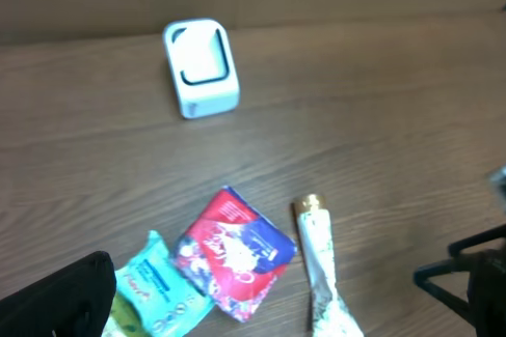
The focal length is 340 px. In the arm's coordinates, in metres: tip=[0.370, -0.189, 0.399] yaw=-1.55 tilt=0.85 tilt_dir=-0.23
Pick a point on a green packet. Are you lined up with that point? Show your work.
Green packet: pixel (167, 301)
Going straight down, the gripper lands at: (207, 275)
Error right in the picture: about -0.045 m
Error up in the picture: about -0.031 m
Picture right, in the arm's axes = (cos(yaw), sin(yaw)) = (cos(-1.55), sin(-1.55)) = (0.021, -1.000)
Picture up, in the arm's axes = (-sin(yaw), cos(yaw)) = (1.000, 0.021)
Move = error right * picture right + error up * picture up = -0.045 * (0.021, -1.000) + (-0.031) * (1.000, 0.021) = (-0.032, 0.044) m
New position = tip + move = (0.370, -0.189) + (-0.032, 0.044) = (0.338, -0.145) m
Distance to move = sqrt((-0.032)^2 + 0.044^2) = 0.054 m
Lined up (within 0.02 m)? 0.054 >= 0.02, so no
